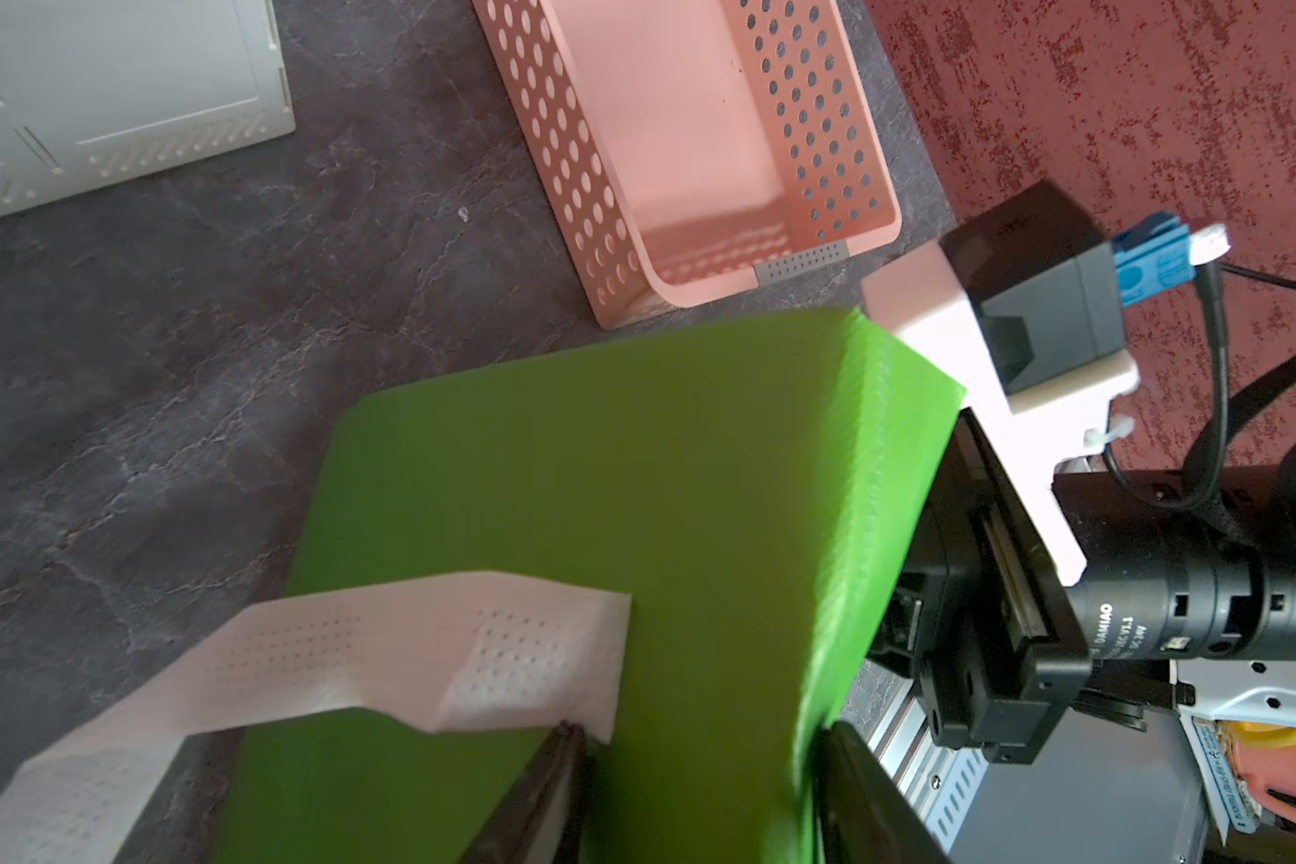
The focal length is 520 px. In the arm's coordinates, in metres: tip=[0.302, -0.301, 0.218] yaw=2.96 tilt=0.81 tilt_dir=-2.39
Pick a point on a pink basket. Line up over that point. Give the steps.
Pink basket: at (689, 100)
Spot straight below the gripper: (702, 747)
Gap right in the image ≈ 0.113 m, ignoring height (the point only appears left of the landing spot because of the viewpoint)
Gap up in the image ≈ 0.319 m
Image right, in the arm's axes = (cos(yaw), sin(yaw)) = (cos(2.96), sin(2.96)) = (-0.984, 0.181)
Image up, in the arm's axes = (-sin(yaw), cos(yaw)) = (-0.181, -0.984)
Move = gap right × image right + gap up × image up = 0.113 × (-0.984, 0.181) + 0.319 × (-0.181, -0.984) = (-0.169, -0.293) m
Goal = tip + move = (0.302, -0.301) + (-0.169, -0.293) = (0.133, -0.594) m
Distance to move = √((-0.169)² + (-0.293)²) = 0.338 m
Lined up before the move (within 0.02 m)? 0.338 ≥ 0.02, so no
